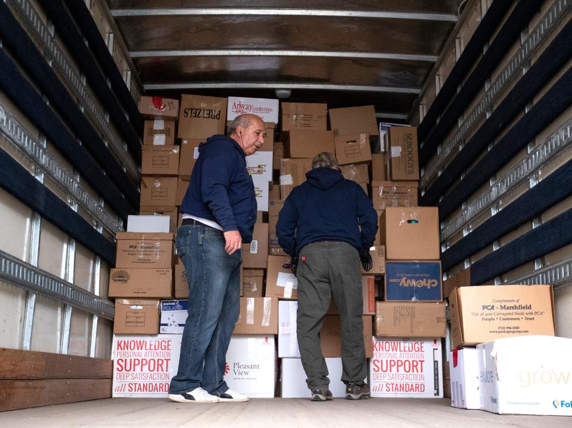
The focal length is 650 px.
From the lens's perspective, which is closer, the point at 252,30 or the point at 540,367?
the point at 540,367

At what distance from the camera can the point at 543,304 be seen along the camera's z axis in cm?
295

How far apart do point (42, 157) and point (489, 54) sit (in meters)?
2.52

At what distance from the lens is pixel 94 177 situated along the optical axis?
12.9ft

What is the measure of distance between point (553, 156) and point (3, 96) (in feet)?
7.84

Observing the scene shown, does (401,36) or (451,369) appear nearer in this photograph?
(451,369)

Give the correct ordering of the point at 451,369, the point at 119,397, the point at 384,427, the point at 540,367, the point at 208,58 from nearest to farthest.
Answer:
the point at 384,427, the point at 540,367, the point at 451,369, the point at 119,397, the point at 208,58

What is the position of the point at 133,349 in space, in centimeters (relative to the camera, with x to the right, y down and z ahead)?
(-103, 91, 436)

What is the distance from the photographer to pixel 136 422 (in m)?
2.02

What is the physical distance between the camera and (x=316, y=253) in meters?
3.93

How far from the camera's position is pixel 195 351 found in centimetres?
323

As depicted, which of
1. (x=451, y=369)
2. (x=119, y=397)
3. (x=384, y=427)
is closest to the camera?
(x=384, y=427)

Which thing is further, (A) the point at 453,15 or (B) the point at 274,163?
(B) the point at 274,163

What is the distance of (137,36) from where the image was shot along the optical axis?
15.2 feet

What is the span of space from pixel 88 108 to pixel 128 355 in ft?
5.41

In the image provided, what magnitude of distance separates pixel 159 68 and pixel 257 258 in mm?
1728

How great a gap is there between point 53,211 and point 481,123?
254cm

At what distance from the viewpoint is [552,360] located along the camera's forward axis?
2.50m

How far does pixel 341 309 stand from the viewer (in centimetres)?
395

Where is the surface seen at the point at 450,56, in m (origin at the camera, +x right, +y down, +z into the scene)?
(1.18, -1.13, 4.66)

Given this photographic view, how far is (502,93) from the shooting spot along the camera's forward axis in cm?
363

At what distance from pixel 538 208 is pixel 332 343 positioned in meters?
1.90

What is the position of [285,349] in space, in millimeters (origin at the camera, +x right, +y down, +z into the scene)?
(-6, 906, 4363)
